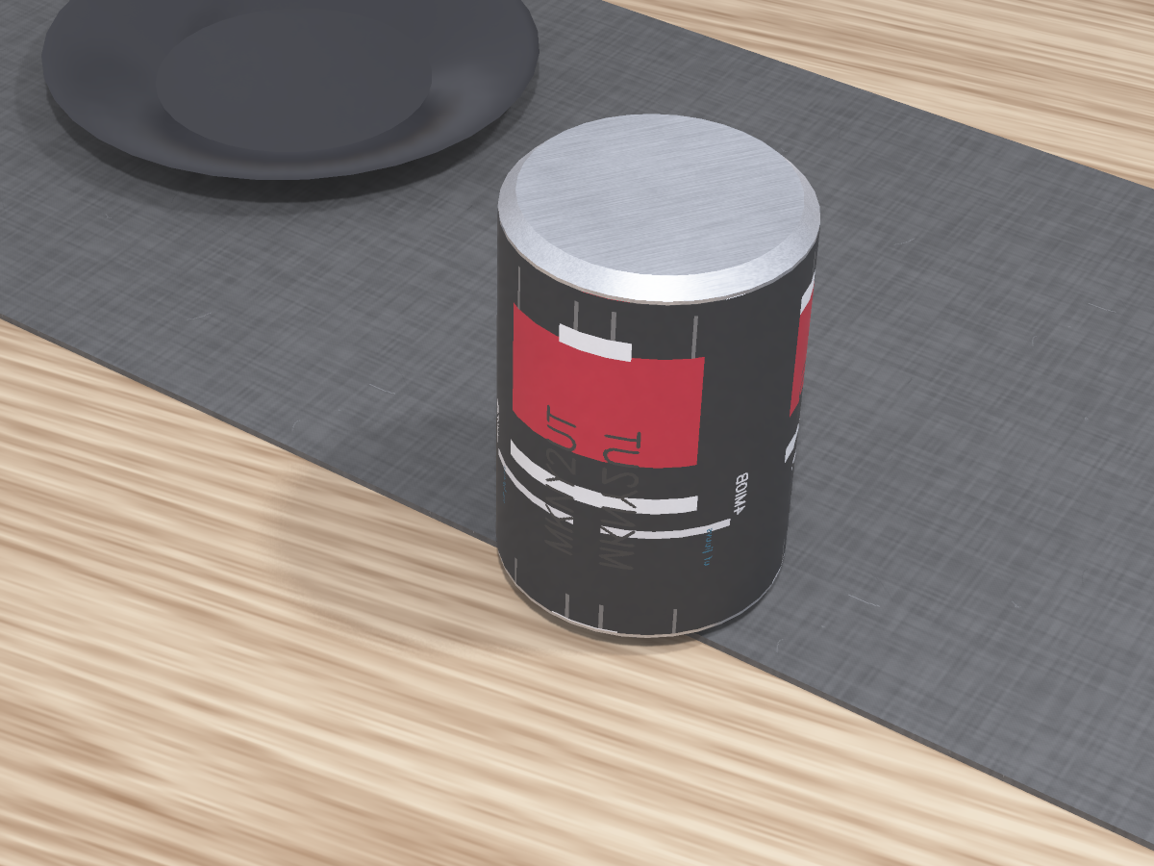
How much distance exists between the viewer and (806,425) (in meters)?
0.658

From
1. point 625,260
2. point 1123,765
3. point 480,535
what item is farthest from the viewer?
point 480,535

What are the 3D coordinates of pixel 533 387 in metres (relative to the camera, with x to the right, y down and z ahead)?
(-0.010, -0.011, 0.553)

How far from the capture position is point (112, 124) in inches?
29.11

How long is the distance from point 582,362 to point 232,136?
256 millimetres

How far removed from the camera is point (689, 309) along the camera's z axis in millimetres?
523

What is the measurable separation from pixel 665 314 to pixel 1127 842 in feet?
0.531

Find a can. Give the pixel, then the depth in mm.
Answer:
(650, 370), 534 mm

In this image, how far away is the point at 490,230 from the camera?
72.6cm

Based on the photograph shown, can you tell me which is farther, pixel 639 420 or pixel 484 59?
pixel 484 59

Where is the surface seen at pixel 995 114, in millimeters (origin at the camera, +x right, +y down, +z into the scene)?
(138, -104, 788)

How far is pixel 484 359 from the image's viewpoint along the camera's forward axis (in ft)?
2.221

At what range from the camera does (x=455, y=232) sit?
0.725 m

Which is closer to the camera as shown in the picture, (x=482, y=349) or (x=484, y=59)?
(x=482, y=349)

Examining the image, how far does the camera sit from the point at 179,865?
0.536 metres

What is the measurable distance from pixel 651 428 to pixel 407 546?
0.331 ft

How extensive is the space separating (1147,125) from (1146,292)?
9.8cm

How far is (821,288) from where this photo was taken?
707mm
